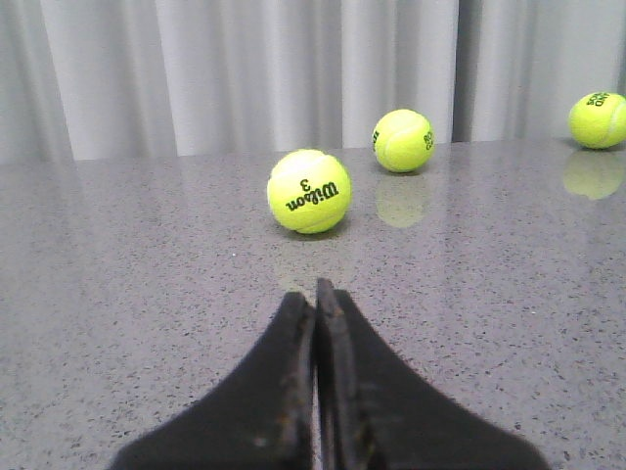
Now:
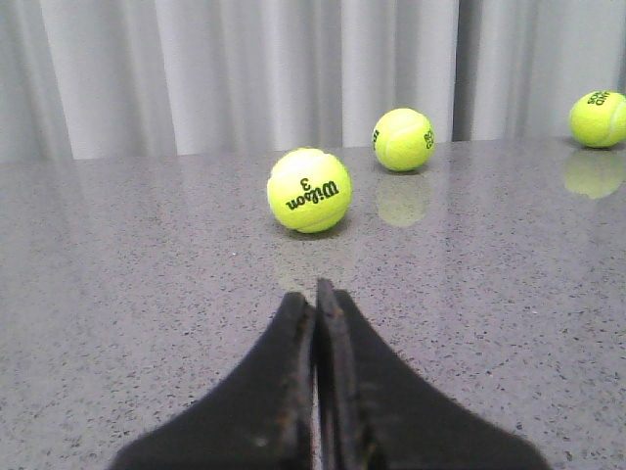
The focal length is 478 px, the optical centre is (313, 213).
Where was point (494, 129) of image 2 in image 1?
[494, 130]
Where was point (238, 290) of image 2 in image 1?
[238, 290]
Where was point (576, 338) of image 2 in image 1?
[575, 338]
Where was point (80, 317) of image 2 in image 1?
[81, 318]
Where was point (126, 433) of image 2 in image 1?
[127, 433]
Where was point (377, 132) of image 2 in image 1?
[376, 133]
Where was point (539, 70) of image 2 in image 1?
[538, 71]
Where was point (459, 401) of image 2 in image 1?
[458, 401]
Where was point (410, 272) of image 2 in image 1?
[409, 273]
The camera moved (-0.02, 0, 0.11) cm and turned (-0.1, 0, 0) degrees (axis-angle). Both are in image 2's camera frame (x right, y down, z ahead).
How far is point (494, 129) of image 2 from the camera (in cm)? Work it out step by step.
Match in image 1: (494, 130)
Lens distortion: small
With the camera's turn undone = (494, 130) rotated by (0.1, 0, 0) degrees = (494, 129)
Shift in x = 494 - 494 = 0 px, too small to triangulate
Depth ≈ 66.1 cm
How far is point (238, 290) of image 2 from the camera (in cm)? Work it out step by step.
Match in image 1: (238, 290)
Lens distortion: small
With the camera's turn undone = (238, 290) rotated by (0.1, 0, 0) degrees = (238, 289)
Shift in y = 289 - 290 = -1 px, too small to triangulate
Depth ≈ 31.7 cm
